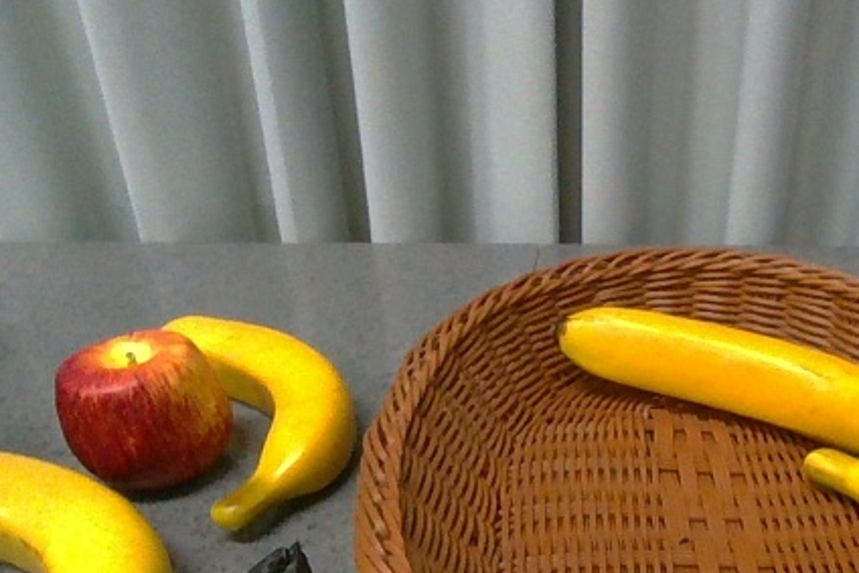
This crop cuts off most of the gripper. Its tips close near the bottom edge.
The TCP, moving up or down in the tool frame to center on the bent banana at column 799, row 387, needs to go 11cm down.
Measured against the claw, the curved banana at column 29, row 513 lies left.
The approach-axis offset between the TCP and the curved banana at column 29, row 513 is 16cm.
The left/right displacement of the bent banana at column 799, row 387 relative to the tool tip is 10cm to the right.
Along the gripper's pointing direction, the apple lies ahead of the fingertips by 22cm.
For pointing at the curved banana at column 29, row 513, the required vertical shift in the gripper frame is down.
